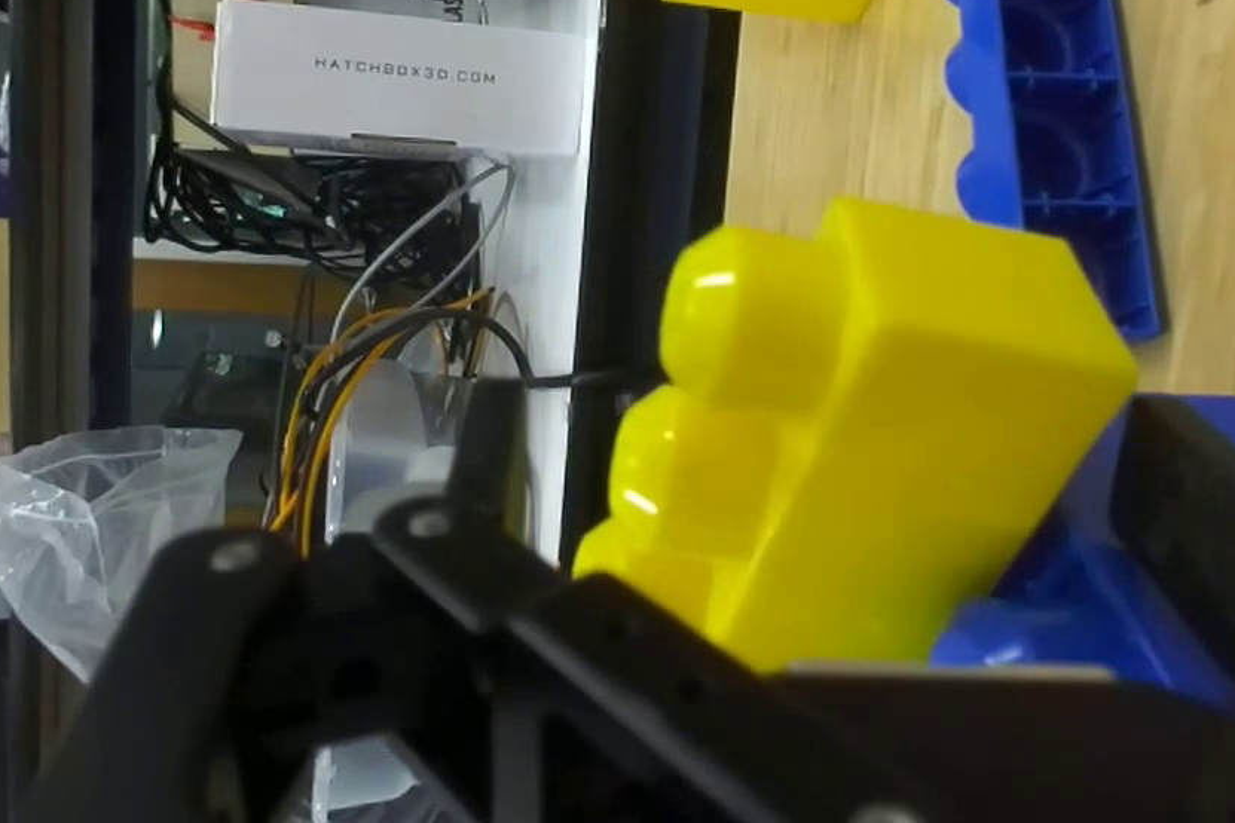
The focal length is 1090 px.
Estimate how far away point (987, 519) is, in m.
0.17
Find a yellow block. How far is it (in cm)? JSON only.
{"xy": [899, 364], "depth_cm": 15.4}
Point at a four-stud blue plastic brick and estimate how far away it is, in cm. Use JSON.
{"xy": [1051, 179], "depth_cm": 27.1}
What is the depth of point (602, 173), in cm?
66.7
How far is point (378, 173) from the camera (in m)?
1.33
